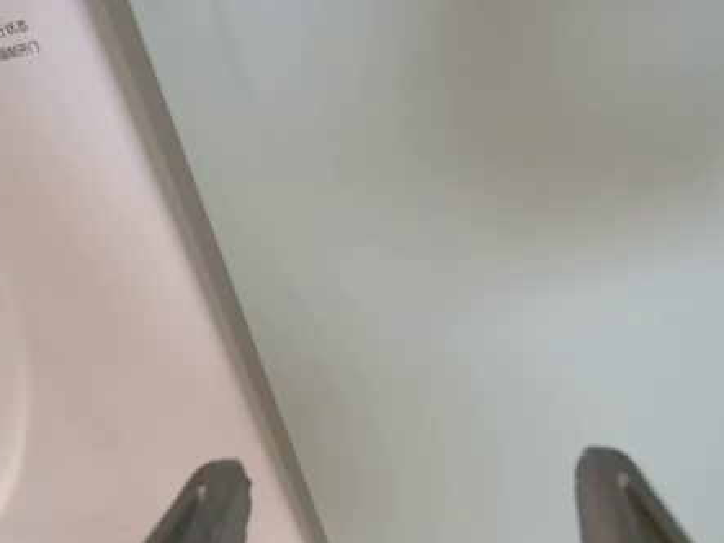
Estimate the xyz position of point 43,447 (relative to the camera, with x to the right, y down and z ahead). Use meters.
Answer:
(-0.140, 0.079, 0.357)

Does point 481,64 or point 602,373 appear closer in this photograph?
point 481,64

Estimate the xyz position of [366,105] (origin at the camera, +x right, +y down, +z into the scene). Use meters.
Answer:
(0.003, -0.051, 0.261)

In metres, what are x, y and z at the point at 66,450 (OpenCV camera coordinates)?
(-0.130, 0.080, 0.356)

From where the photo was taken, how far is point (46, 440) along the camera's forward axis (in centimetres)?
35.4

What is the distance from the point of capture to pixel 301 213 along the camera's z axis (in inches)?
11.16

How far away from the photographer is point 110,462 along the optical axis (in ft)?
1.171

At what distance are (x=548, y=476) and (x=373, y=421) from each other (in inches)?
3.19

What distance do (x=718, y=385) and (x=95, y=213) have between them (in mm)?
242

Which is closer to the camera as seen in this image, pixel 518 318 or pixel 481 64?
pixel 481 64

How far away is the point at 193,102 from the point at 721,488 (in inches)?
10.41

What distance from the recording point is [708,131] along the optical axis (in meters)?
0.252

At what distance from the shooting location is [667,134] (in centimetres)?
25.4

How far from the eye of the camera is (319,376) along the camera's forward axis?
32.0 centimetres

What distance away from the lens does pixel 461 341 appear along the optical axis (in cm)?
30.3

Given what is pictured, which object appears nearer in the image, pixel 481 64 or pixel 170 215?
pixel 481 64

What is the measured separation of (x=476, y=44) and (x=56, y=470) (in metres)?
0.261

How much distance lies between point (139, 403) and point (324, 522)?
0.101 meters

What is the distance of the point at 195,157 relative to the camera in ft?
0.911

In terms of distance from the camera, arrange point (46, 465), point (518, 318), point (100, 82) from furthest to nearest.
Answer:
1. point (46, 465)
2. point (518, 318)
3. point (100, 82)

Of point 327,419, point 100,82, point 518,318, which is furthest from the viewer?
point 327,419

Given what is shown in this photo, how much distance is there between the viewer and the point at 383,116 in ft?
0.860

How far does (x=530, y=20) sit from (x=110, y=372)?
8.23 inches
